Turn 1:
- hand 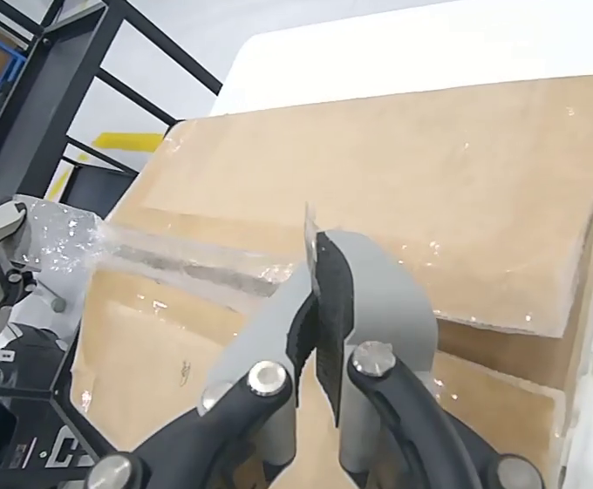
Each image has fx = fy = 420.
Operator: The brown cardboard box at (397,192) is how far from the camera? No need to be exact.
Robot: 19 centimeters
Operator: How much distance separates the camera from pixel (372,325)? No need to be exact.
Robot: 9 centimeters
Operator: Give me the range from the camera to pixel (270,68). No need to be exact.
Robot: 60 centimeters
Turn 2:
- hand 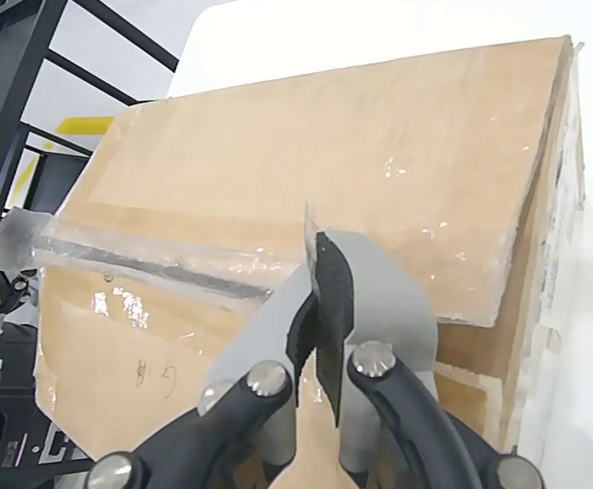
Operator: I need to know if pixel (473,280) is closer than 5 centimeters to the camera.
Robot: Nope
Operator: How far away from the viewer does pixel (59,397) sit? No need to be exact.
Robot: 29 centimeters
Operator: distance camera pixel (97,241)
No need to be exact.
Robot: 27 centimeters
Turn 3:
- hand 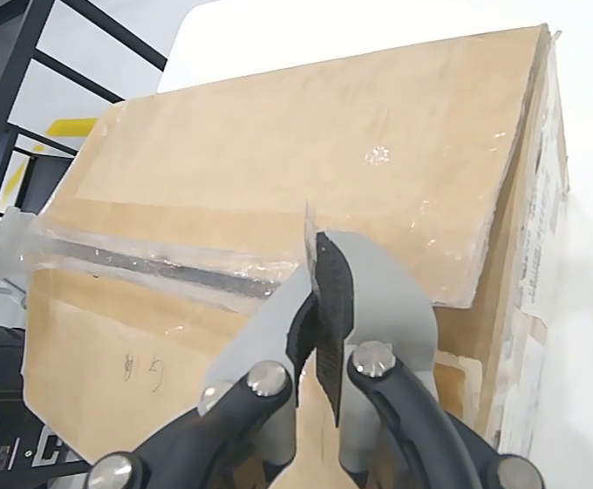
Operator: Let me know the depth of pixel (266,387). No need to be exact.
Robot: 8 centimeters
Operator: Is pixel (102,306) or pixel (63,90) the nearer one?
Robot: Pixel (102,306)
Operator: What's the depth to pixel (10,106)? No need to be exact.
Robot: 60 centimeters
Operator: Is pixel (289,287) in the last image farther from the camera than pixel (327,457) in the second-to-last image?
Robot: Nope
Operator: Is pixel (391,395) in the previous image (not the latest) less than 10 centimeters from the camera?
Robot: Yep
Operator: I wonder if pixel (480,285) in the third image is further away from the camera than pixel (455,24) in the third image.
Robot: Nope
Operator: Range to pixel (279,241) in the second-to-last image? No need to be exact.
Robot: 19 centimeters
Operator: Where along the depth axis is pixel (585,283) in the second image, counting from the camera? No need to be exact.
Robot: 26 centimeters
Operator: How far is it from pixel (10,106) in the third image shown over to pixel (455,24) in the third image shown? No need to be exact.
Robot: 59 centimeters
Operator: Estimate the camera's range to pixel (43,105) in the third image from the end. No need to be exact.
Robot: 70 centimeters
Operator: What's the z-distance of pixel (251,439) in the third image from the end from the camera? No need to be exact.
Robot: 8 centimeters
